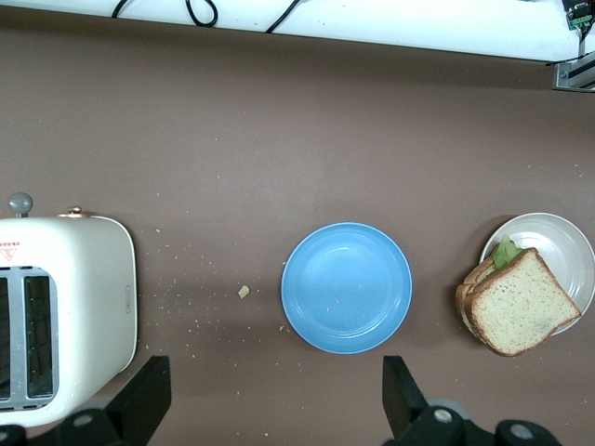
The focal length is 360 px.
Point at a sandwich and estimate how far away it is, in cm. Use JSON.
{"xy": [513, 304], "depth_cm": 50.0}
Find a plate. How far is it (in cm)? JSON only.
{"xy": [346, 282], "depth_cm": 55.3}
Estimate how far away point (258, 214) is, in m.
0.55
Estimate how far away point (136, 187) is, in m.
0.53
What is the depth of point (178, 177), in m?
0.54
